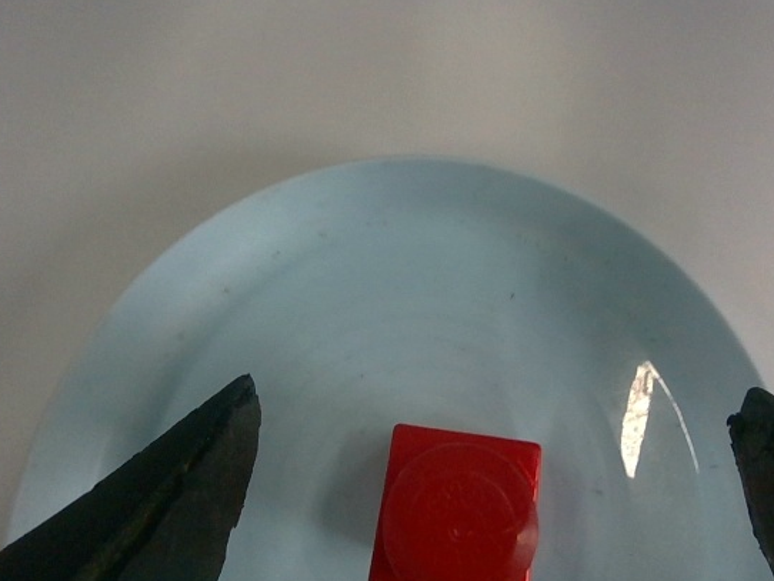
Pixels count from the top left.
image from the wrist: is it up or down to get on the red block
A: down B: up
A
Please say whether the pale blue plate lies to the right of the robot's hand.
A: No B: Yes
A
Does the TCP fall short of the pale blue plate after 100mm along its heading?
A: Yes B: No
B
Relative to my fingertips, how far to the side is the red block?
Left by 7mm
